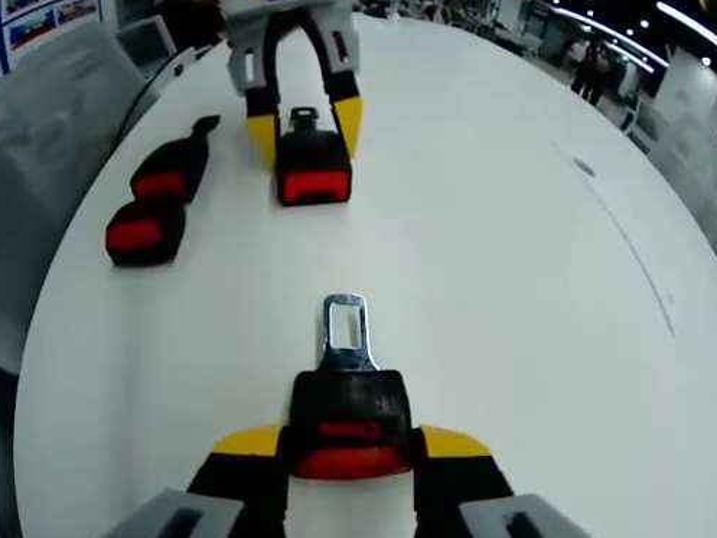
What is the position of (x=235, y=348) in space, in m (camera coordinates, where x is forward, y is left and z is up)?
(0.142, 0.062, -0.040)

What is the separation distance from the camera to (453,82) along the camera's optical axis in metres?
0.44

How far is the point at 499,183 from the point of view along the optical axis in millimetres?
260

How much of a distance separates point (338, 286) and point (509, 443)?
13.0cm

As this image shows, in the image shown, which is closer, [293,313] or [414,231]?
[293,313]

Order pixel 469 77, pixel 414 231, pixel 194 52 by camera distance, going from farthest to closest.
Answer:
pixel 194 52 > pixel 469 77 > pixel 414 231

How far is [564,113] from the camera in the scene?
1.683ft

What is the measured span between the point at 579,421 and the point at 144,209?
0.984 ft

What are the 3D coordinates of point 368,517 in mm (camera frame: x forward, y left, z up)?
(101, -7, -108)

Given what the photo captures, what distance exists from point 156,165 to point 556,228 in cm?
33.2

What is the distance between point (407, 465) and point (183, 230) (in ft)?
0.60

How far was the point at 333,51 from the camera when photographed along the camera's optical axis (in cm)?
17.5

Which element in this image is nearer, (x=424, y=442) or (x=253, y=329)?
(x=424, y=442)

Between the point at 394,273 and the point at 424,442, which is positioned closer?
the point at 424,442

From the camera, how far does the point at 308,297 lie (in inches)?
6.50

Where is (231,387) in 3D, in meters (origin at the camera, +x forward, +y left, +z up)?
(0.130, 0.061, -0.057)

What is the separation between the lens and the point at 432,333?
0.16m

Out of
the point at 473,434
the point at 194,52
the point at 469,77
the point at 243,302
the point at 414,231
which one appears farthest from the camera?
the point at 194,52

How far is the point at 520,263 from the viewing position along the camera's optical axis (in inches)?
7.94

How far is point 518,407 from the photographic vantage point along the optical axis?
0.455ft

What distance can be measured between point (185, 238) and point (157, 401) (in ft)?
0.36

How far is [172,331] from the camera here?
0.14m

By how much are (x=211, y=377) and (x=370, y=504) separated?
0.10m
